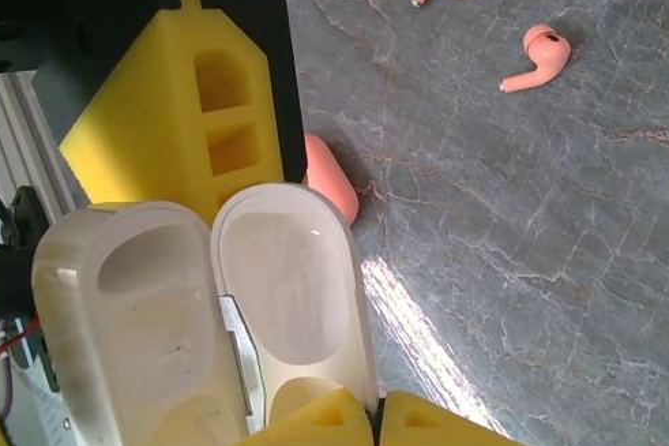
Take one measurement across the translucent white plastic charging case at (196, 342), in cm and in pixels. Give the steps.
True span ≈ 4.9 cm
Edge pixels: (60, 385), (361, 292)
Span in pixels = √((361 − 60)² + (385 − 292)²) = 315 px
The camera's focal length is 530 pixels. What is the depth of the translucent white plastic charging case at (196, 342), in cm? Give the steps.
Distance = focal length × true span / span in pixels = 530 × 4.9 / 315 = 8.2 cm
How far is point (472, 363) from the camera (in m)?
0.240
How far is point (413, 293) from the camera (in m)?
0.260
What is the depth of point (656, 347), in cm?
19.8
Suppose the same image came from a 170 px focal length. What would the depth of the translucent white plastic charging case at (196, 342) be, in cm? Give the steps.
Distance = focal length × true span / span in pixels = 170 × 4.9 / 315 = 2.6 cm
